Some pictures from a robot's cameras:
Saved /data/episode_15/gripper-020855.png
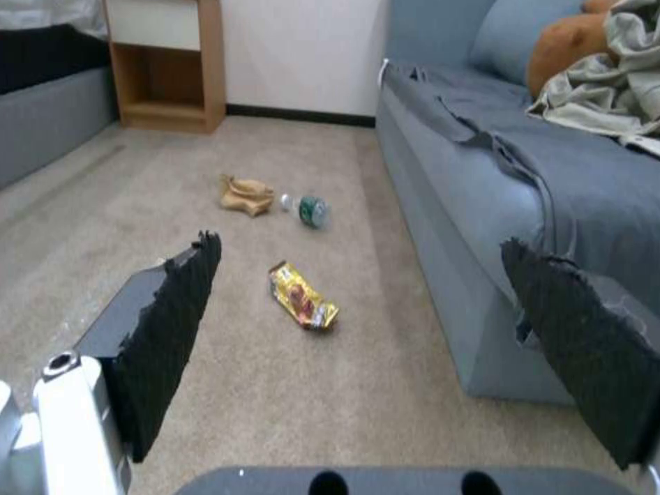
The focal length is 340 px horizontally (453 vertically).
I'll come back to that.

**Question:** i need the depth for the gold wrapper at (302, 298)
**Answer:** 753 mm.

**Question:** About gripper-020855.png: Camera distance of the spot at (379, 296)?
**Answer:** 802 mm.

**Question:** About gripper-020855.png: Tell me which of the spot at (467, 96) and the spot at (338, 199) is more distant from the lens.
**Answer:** The spot at (338, 199).

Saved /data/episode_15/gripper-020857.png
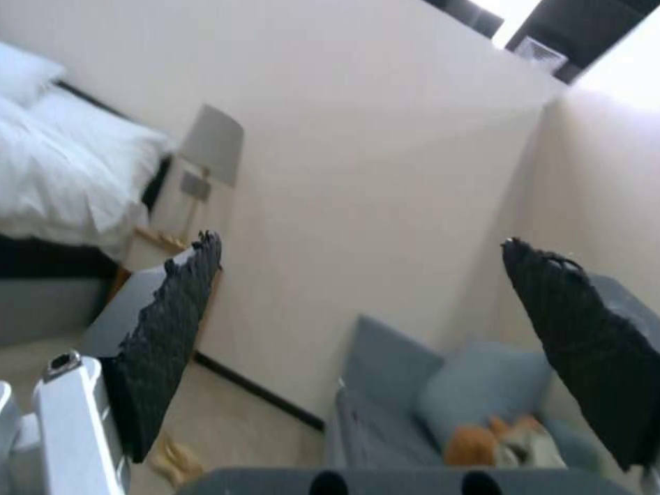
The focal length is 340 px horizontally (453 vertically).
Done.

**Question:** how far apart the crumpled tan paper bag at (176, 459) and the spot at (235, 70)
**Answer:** 1715 mm.

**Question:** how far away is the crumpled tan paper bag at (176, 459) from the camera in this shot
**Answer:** 1075 mm.

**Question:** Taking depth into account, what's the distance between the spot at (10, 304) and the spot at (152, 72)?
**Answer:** 1348 mm.

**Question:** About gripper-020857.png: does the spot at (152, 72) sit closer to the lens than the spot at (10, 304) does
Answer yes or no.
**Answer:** No.

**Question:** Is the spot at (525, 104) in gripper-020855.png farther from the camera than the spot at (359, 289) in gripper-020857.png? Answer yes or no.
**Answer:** No.

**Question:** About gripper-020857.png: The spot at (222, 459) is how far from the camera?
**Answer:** 1286 mm.

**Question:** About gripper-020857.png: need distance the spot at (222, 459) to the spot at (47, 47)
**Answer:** 2202 mm.

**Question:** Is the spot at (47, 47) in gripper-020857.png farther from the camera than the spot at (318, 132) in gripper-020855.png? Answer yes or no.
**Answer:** Yes.

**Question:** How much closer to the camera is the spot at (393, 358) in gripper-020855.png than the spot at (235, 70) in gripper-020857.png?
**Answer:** 1469 mm.

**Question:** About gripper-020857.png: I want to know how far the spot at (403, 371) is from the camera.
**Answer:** 1868 mm.

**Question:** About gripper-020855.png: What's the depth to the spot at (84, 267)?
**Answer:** 797 mm.

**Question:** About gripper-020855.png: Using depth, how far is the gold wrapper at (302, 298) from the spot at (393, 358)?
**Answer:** 220 mm.

